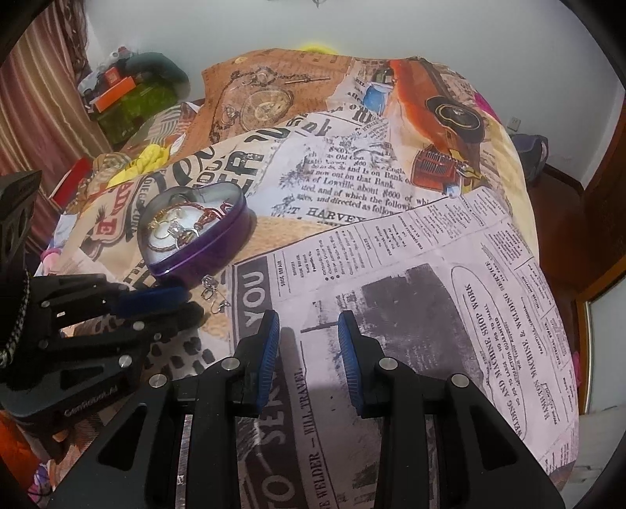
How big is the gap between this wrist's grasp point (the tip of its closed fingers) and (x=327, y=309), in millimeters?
23

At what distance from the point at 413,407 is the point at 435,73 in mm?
701

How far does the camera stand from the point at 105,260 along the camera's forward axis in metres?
0.216

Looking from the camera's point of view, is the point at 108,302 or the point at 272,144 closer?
the point at 108,302

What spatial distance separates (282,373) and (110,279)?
0.656ft

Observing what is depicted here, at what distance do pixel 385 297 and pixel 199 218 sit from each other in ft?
0.509

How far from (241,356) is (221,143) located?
331 millimetres

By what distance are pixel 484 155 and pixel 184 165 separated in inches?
21.23

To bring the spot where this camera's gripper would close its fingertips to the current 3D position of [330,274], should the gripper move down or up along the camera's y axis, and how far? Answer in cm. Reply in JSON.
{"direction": "up", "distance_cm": 2.6}

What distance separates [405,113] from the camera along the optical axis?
1.327ft

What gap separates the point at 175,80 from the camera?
3.736 feet

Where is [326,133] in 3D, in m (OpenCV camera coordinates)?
(0.029, -0.174, 0.304)

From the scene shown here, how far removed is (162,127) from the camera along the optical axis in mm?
808

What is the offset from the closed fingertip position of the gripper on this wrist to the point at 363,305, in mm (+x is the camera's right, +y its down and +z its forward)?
(35, -7, 17)

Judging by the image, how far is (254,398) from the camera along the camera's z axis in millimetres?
65

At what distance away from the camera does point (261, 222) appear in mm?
205

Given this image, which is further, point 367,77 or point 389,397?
point 367,77

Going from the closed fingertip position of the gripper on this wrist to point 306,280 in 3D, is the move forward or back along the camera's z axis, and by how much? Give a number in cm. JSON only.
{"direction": "forward", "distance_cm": 3.3}

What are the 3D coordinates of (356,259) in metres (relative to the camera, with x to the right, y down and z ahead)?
(0.036, 0.000, 0.168)

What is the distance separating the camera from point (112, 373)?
0.229 ft

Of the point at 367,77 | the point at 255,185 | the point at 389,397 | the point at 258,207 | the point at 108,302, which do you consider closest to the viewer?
the point at 389,397

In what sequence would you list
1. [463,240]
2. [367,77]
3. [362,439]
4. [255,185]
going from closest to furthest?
[362,439] → [463,240] → [255,185] → [367,77]

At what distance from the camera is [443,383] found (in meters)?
0.067

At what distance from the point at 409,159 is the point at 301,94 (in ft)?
1.077

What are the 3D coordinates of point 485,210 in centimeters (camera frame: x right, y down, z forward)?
(17.2, -4.6, 18.0)

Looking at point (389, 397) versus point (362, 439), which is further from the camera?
point (362, 439)

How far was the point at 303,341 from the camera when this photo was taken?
0.138 meters
